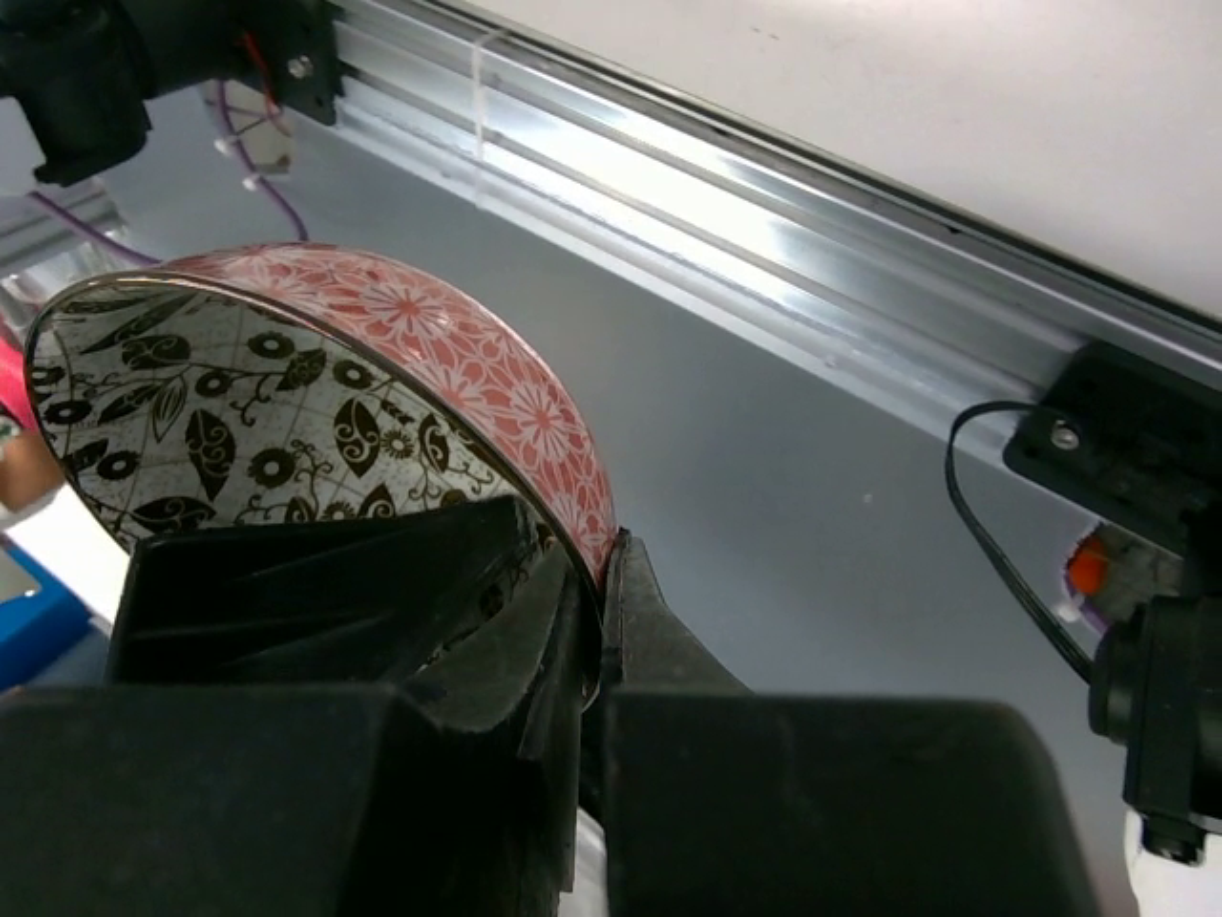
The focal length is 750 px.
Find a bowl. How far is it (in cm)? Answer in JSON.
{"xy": [260, 383], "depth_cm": 16.7}
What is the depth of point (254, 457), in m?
0.175
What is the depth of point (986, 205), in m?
0.280
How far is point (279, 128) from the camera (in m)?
0.492
